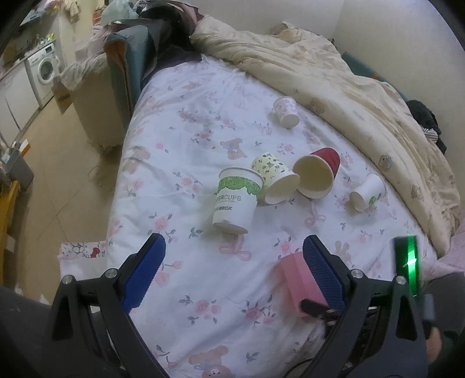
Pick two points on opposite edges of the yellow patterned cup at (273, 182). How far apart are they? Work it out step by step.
Actual span ≈ 9.2 cm
Edges: (251, 165), (290, 196)
Apparent span = √((290 − 251)² + (196 − 165)²) = 50 px
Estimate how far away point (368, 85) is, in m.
0.638
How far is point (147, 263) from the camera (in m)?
0.087
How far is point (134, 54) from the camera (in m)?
0.317
